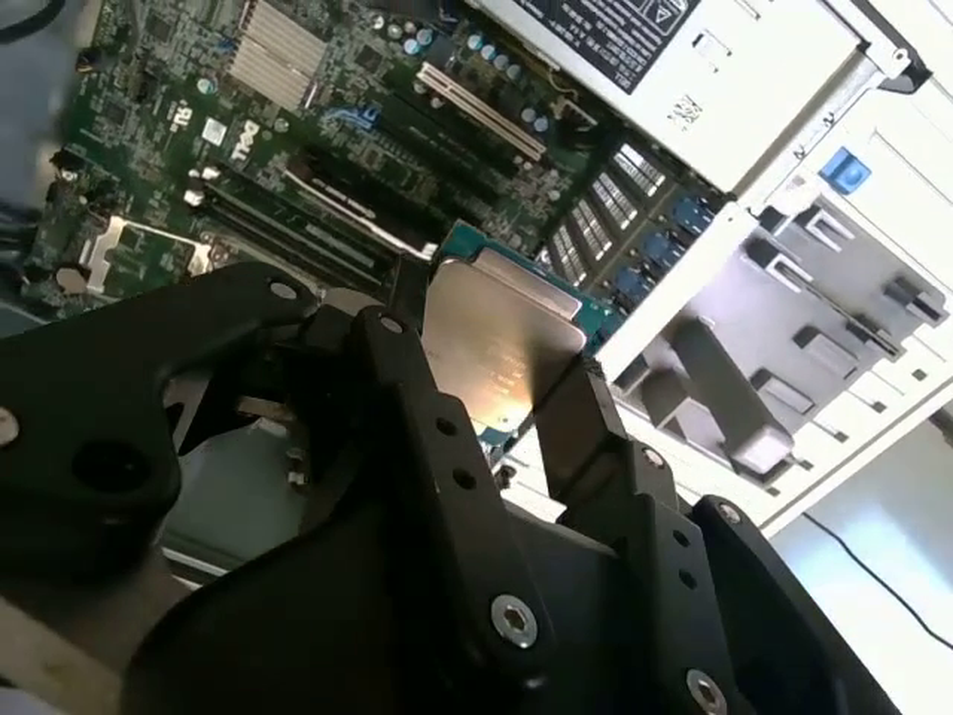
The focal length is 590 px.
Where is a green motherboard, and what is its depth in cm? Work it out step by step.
Pixel: (286, 133)
Opposite edges: (54, 158), (605, 158)
Span in pixels = 605 - 54 = 551 px
Physical span: about 34.0 cm
Distance = focal length * physical span / span in pixels = 590 * 34.0 / 551 = 36.4 cm
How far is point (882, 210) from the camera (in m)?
0.416
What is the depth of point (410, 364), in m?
0.101
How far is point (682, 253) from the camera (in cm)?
24.9
